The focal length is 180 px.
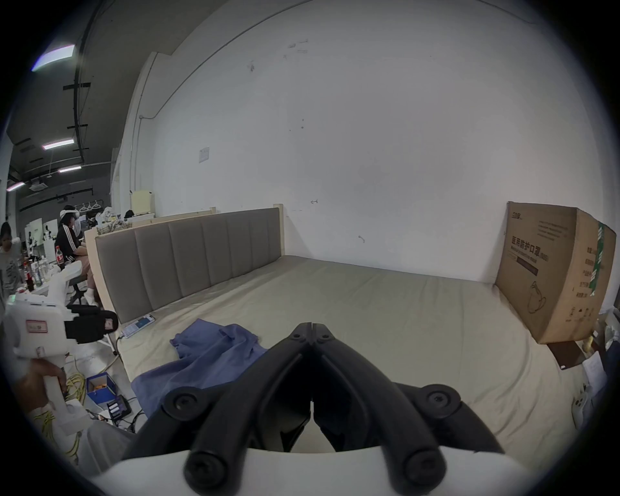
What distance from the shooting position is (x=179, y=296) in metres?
0.675

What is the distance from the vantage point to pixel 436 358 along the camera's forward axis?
14.59 inches

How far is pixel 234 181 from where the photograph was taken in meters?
1.514

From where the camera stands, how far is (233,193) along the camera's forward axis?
155.5cm

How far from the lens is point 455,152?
0.719 m

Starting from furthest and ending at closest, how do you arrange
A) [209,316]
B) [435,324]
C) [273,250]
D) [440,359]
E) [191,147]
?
[191,147] > [273,250] > [209,316] > [435,324] > [440,359]

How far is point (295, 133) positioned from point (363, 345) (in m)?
1.322

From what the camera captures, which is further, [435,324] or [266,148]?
[266,148]

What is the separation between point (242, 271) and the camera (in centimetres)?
102.3

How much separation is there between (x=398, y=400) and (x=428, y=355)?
525 millimetres

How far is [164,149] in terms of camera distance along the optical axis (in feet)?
6.968

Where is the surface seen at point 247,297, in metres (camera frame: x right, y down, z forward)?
(-0.270, 0.212, 0.745)

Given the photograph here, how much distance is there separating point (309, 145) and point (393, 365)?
4.156 feet

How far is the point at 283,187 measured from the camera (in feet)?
4.267

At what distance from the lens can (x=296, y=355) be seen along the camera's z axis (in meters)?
0.077

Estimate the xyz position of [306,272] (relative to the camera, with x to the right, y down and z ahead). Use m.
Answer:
(-0.020, 0.134, 1.036)

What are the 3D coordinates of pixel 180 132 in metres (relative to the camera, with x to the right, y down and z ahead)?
(-1.821, -1.635, 1.836)

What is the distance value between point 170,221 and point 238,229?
0.396 meters

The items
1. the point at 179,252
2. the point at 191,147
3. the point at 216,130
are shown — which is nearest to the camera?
the point at 179,252

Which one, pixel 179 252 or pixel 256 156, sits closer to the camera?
pixel 179 252

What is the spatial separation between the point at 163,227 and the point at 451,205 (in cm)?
141.8

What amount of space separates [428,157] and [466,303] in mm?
782
